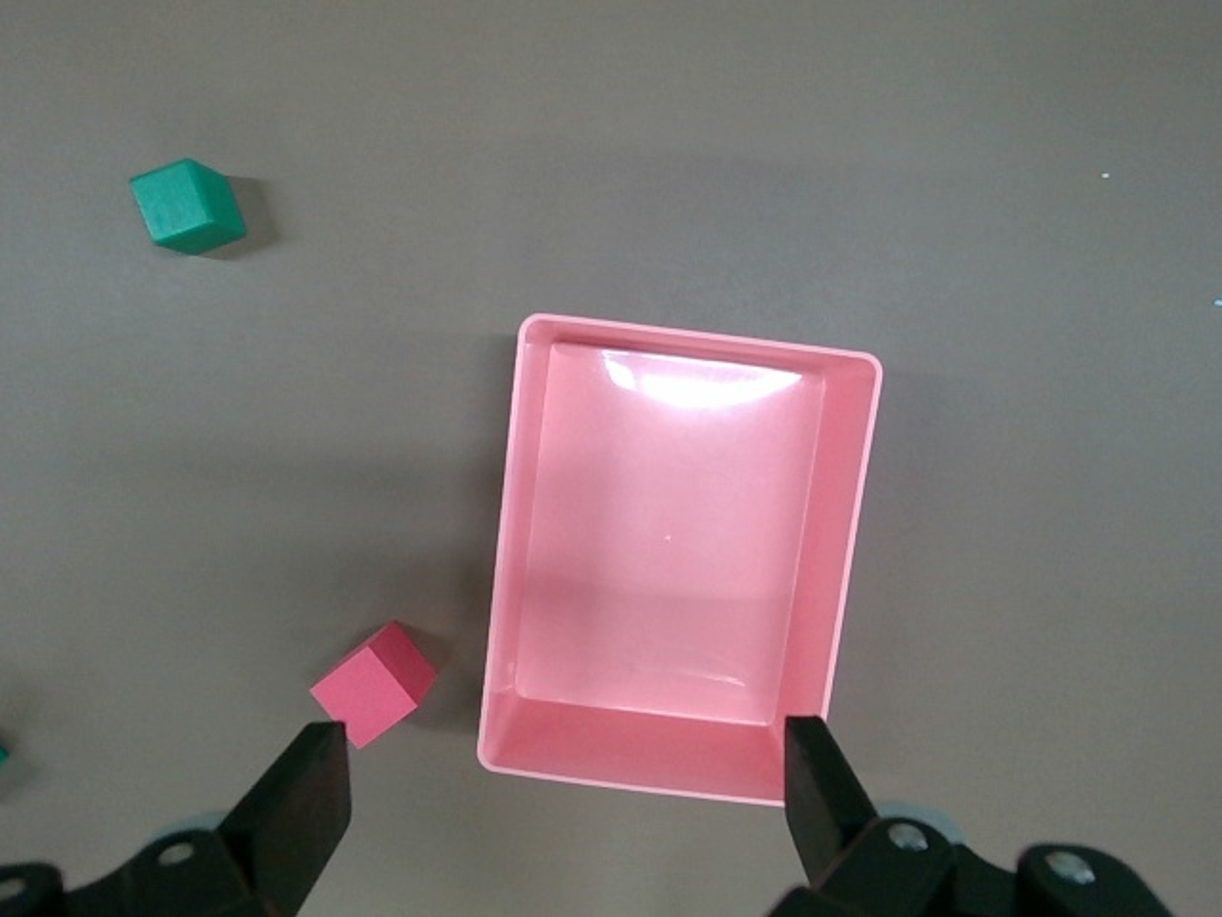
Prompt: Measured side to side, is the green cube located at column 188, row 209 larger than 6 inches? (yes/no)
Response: no

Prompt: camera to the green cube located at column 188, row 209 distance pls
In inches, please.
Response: It's 20.8 inches away.

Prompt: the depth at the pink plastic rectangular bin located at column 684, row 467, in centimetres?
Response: Depth: 58.7 centimetres.

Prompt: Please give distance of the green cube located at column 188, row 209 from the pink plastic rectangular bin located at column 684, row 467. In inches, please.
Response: Around 16.2 inches.

